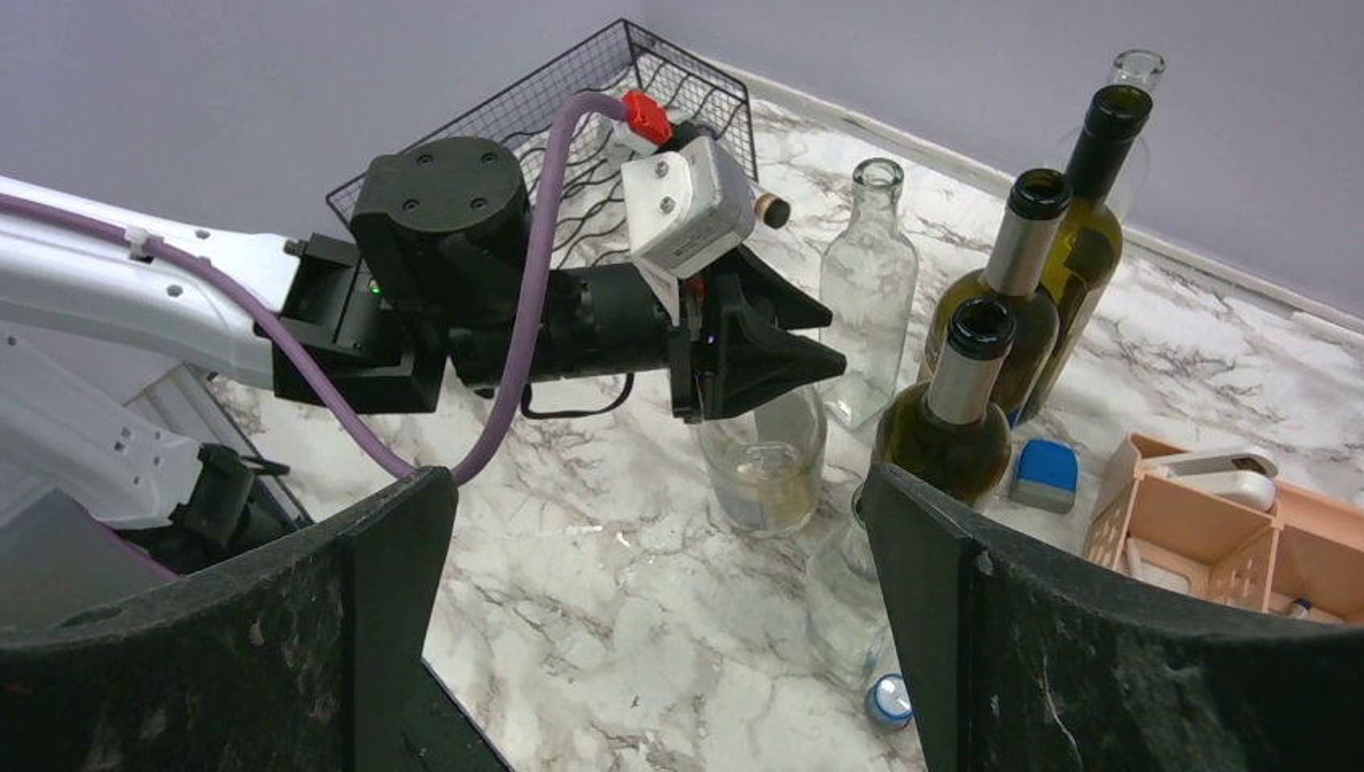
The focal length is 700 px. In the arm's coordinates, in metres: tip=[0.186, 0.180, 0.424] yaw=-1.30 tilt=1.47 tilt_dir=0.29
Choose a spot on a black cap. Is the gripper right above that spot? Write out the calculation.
Black cap: at (981, 320)
Going straight down, the gripper lands at: (760, 747)
Gap right in the picture: about 0.122 m
Gap up in the picture: about 0.134 m
Picture right, in the arm's axes = (cos(yaw), sin(yaw)) = (cos(-1.30), sin(-1.30)) = (0.267, -0.964)
Picture up, in the arm's axes = (-sin(yaw), cos(yaw)) = (0.964, 0.267)
Move = gap right * picture right + gap up * picture up = 0.122 * (0.267, -0.964) + 0.134 * (0.964, 0.267) = (0.162, -0.082) m
Target = tip + move = (0.186, 0.180) + (0.162, -0.082) = (0.348, 0.098) m
Distance to move = sqrt(0.162^2 + (-0.082)^2) = 0.182 m
Lined up (within 0.02 m)? 0.182 >= 0.02, so no
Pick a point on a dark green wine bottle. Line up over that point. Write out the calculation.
Dark green wine bottle: at (944, 427)
Going straight down, the gripper lands at: (760, 747)
Gap right in the picture: about 0.114 m
Gap up in the picture: about 0.121 m
Picture right, in the arm's axes = (cos(yaw), sin(yaw)) = (cos(-1.30), sin(-1.30)) = (0.267, -0.964)
Picture up, in the arm's axes = (-sin(yaw), cos(yaw)) = (0.964, 0.267)
Move = gap right * picture right + gap up * picture up = 0.114 * (0.267, -0.964) + 0.121 * (0.964, 0.267) = (0.147, -0.078) m
Target = tip + move = (0.186, 0.180) + (0.147, -0.078) = (0.333, 0.102) m
Distance to move = sqrt(0.147^2 + (-0.078)^2) = 0.166 m
Lined up to begin with (within 0.02 m)? 0.166 >= 0.02, so no
